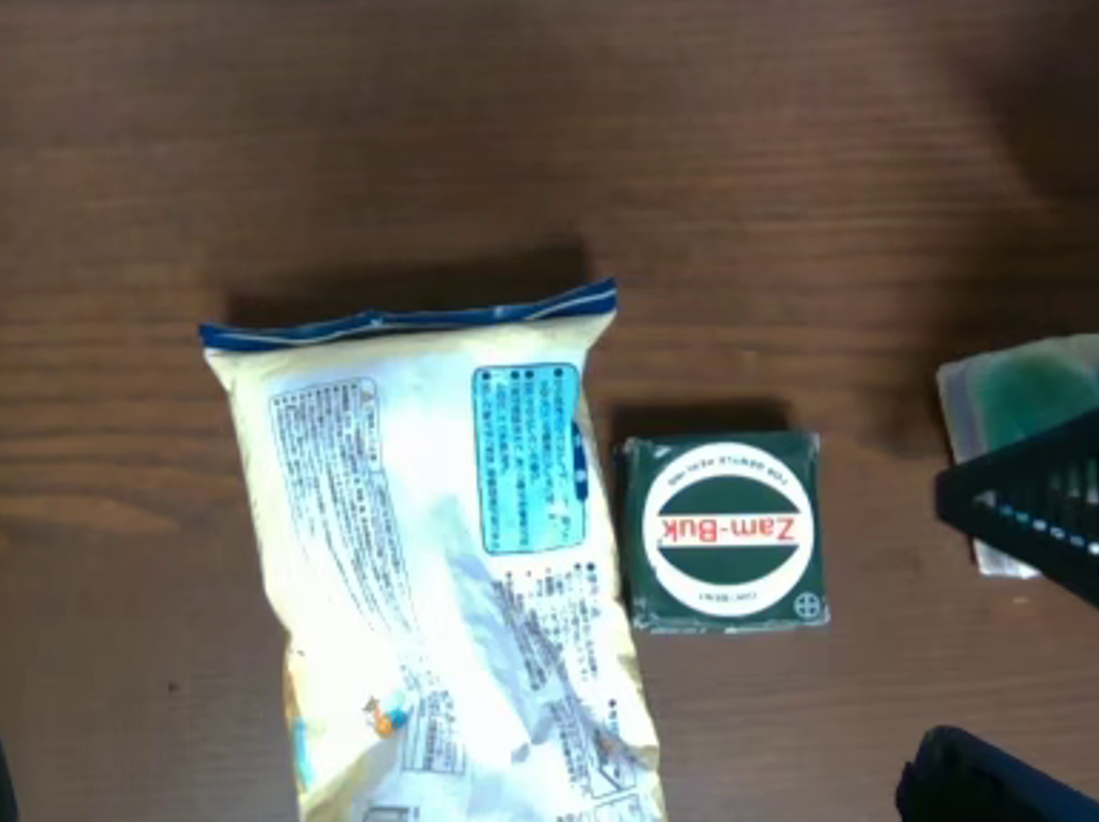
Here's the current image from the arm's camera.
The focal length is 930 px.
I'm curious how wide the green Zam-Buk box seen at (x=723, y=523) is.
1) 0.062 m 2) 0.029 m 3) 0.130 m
1) 0.062 m
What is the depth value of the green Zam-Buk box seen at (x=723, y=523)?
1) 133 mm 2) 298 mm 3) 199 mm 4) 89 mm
2) 298 mm
